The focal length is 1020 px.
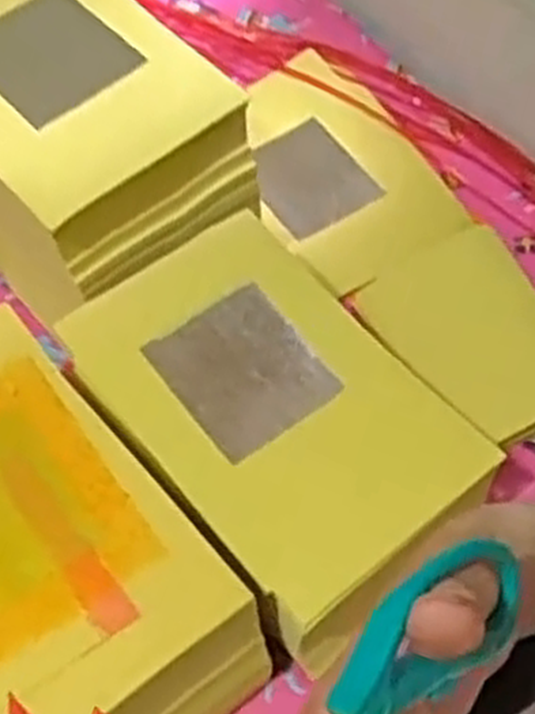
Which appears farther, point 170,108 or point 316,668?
point 170,108

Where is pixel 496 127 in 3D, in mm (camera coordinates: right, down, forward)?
(193, -193, 878)

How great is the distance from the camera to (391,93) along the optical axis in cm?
90.3

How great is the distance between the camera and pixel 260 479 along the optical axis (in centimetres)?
60.4

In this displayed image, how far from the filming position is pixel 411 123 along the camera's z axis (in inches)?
35.08

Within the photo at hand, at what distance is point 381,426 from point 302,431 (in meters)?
0.05

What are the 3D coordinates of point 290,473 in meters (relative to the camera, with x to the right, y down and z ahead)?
(0.014, 0.071, 0.615)

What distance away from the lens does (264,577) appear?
0.58m

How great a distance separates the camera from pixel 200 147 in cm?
68.0

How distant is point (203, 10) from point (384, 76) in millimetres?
188

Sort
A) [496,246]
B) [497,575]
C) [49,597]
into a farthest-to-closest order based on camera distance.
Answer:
[496,246] > [49,597] > [497,575]

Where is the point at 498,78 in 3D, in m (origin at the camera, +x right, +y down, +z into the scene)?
(0.189, -0.227, 0.851)

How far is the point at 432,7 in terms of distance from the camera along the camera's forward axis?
0.89 metres

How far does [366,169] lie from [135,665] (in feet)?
1.61

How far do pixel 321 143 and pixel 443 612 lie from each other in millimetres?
659

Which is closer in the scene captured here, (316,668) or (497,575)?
(497,575)

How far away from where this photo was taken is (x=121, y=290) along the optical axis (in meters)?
0.67

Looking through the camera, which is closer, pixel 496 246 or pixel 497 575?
pixel 497 575

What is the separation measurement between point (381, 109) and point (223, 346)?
0.34 m

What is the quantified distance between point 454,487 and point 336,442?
75 millimetres

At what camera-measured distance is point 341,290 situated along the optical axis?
2.598 ft

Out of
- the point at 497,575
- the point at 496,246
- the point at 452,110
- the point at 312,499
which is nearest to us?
the point at 497,575

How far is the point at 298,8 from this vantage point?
3.154ft
